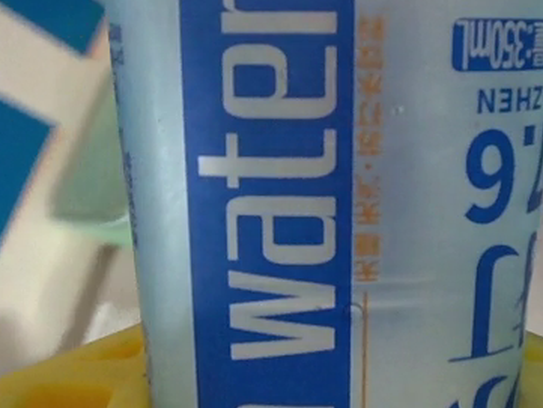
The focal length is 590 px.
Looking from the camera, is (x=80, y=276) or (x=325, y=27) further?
(x=80, y=276)

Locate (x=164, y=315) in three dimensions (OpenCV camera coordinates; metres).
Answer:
(-0.011, 0.012, 0.066)

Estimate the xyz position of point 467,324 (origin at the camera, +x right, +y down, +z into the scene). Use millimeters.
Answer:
(21, 13, 62)

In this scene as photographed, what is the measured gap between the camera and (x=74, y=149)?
87.5cm

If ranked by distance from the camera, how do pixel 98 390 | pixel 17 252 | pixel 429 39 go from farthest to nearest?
1. pixel 17 252
2. pixel 98 390
3. pixel 429 39

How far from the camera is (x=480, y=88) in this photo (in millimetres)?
55

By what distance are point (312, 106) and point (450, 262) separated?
0.021m

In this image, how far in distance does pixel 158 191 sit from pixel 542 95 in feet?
0.133

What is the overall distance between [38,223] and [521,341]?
0.850 metres

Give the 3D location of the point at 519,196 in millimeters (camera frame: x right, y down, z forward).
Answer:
(26, -1, 60)

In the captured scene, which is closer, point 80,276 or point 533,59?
point 533,59

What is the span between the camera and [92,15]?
895 mm

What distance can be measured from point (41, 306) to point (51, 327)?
34 millimetres

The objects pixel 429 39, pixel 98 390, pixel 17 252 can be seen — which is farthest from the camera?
pixel 17 252

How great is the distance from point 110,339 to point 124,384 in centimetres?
1.4

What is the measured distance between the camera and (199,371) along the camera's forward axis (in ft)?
0.216

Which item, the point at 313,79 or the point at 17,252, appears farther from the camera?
the point at 17,252

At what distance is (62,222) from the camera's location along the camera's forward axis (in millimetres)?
805

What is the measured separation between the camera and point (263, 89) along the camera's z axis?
0.056 metres

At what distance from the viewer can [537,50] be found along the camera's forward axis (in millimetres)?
56

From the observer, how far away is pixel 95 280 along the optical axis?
34.92 inches

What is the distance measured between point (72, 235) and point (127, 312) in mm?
175

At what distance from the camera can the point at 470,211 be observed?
0.058 m
